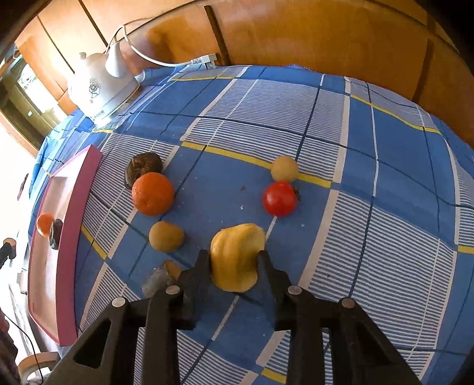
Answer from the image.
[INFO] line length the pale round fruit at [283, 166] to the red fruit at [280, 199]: 1.2 in.
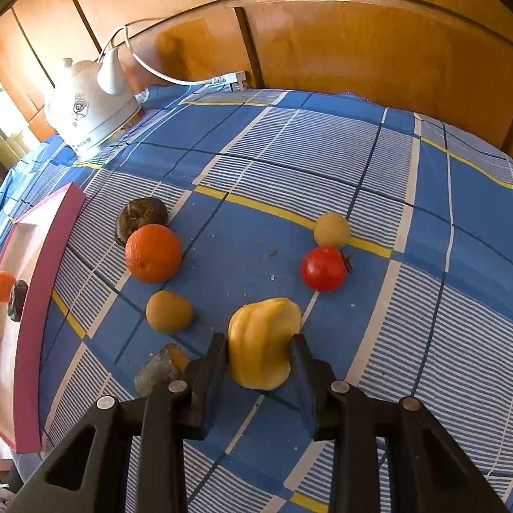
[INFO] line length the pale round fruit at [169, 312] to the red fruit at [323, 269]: 3.5 in.
